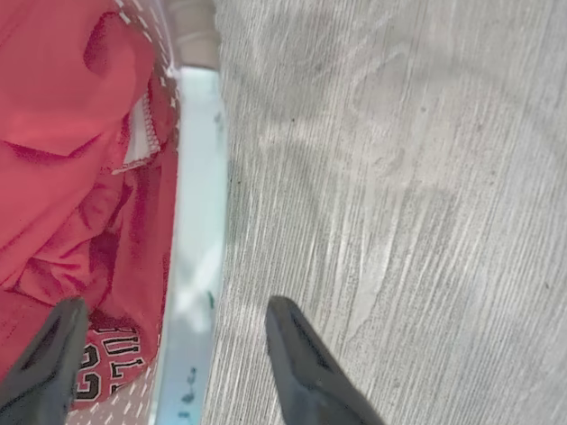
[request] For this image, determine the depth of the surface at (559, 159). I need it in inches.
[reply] I'd estimate 12.1 in.
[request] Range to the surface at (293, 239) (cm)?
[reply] 29.1 cm, roughly.
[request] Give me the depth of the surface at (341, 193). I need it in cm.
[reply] The depth is 29.2 cm.
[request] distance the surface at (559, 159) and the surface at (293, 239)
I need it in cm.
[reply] It comes to 16.2 cm.
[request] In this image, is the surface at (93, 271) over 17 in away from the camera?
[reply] No
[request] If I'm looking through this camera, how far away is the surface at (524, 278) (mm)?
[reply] The camera is 311 mm from the surface at (524, 278).
